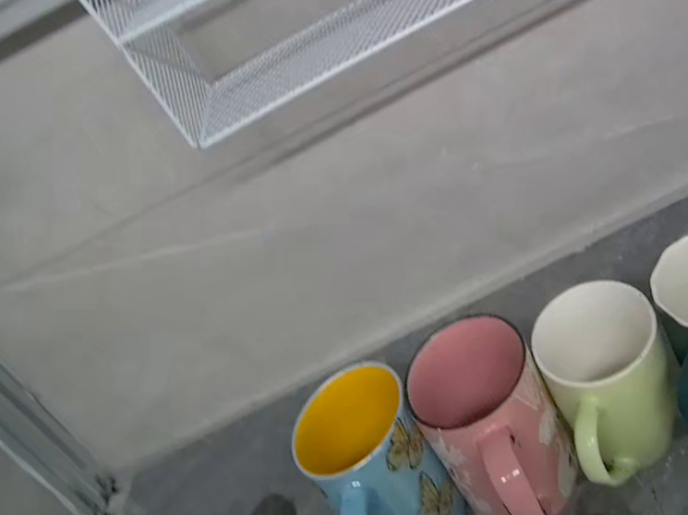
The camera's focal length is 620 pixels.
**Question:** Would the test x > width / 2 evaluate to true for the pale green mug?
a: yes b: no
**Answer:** a

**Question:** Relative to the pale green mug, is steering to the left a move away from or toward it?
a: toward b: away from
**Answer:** b

